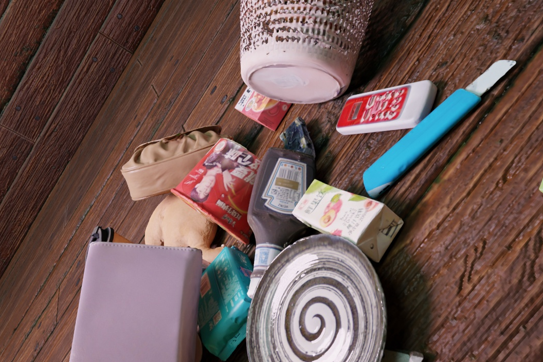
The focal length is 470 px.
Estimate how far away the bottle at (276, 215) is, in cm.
59.0
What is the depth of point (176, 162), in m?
0.79
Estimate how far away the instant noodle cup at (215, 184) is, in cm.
68.8
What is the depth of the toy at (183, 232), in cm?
81.2
